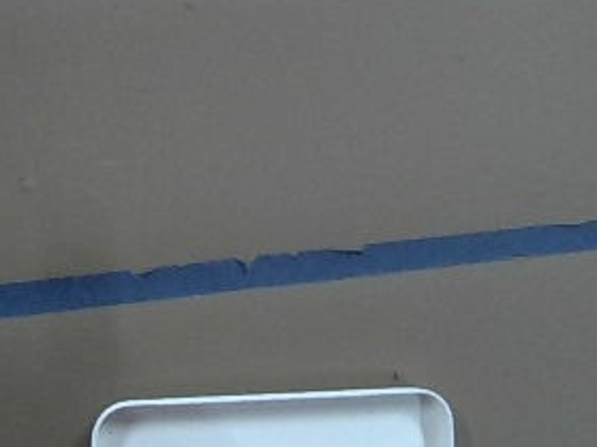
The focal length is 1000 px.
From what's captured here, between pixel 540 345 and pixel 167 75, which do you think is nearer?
pixel 167 75

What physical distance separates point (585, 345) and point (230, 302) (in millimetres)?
116

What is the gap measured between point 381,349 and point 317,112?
0.075 metres

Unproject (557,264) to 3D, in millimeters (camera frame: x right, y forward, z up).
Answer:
(83, 319, -13)

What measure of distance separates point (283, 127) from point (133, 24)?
5.4cm

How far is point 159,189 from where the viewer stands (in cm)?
29.3

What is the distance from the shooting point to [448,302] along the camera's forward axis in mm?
310

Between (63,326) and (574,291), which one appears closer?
(63,326)

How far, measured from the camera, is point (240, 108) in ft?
0.982

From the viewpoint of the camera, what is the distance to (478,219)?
0.314m

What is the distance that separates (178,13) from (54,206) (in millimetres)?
68

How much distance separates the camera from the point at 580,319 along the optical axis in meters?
0.319

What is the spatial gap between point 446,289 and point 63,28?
140 mm

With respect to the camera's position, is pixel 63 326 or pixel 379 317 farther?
pixel 379 317

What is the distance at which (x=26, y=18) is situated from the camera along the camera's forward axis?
0.287 metres

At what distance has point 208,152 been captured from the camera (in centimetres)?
29.6

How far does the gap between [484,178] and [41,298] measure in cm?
14.0

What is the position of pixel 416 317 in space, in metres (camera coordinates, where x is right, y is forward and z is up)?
(0.036, 0.308, -0.029)

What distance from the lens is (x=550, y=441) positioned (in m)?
0.315

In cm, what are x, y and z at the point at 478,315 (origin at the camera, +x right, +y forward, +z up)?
(5.6, 31.2, -2.9)

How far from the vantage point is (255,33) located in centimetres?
30.2
